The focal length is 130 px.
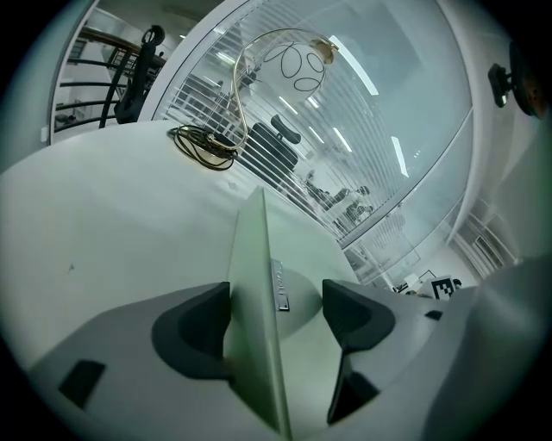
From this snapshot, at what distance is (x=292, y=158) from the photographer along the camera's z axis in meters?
0.41

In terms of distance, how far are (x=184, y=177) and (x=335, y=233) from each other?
70.4 cm

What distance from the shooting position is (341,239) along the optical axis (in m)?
0.71

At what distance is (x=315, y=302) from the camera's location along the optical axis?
0.277 ft

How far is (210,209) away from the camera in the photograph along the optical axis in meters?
0.17

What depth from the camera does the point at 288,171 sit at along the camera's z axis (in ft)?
1.41

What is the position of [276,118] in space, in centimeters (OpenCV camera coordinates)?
(0.1, -29.8, 32.3)

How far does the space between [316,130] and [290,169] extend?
15.5 centimetres

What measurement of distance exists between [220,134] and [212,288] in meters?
0.34

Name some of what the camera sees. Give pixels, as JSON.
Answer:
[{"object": "cable", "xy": [203, 143]}, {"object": "panel", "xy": [255, 283]}, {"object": "lamp", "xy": [297, 60]}]

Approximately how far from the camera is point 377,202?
0.57 meters

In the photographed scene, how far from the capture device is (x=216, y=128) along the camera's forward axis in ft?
1.02

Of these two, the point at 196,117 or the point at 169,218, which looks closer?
the point at 169,218

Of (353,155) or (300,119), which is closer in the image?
(300,119)

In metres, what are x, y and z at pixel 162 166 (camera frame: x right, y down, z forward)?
(-0.165, -0.078, 0.146)

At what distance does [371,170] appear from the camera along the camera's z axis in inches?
18.16

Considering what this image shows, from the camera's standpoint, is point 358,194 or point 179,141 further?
point 358,194

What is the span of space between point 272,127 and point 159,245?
0.40 metres
